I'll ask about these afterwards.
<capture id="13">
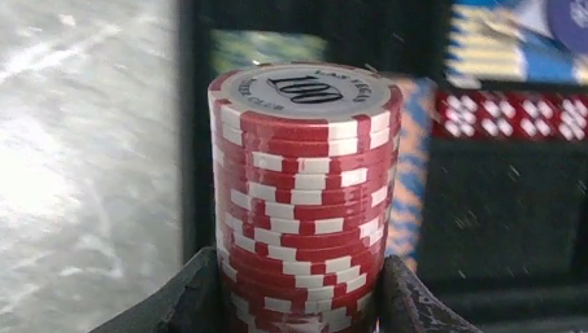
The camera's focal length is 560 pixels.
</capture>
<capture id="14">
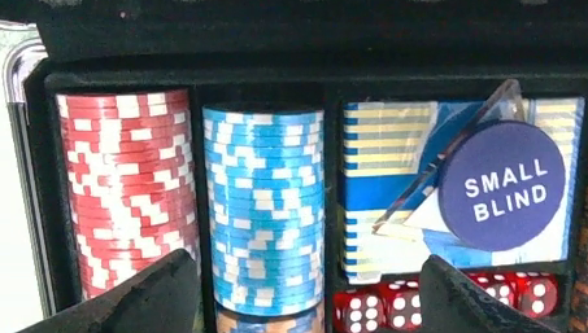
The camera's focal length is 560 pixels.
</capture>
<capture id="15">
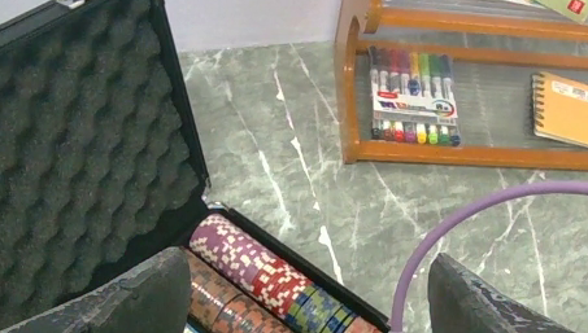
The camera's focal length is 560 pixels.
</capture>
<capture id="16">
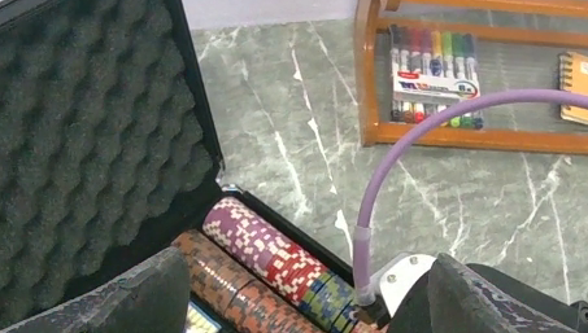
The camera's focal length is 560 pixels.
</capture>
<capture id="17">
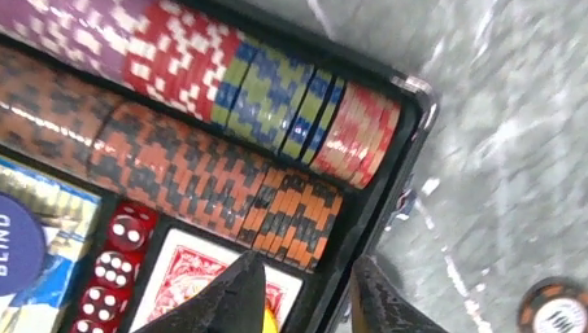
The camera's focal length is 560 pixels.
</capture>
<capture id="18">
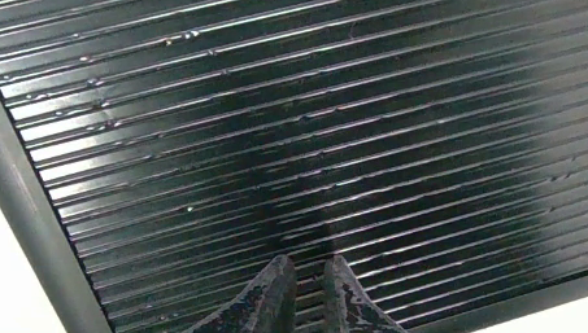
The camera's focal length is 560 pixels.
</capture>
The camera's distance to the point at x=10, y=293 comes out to 211mm.
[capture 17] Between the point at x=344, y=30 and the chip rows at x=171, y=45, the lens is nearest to the chip rows at x=171, y=45.
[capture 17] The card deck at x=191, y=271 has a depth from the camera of 258mm.
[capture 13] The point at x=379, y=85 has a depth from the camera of 118mm.
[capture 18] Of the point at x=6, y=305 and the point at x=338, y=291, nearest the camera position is the point at x=338, y=291.
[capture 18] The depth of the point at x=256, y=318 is 95mm.
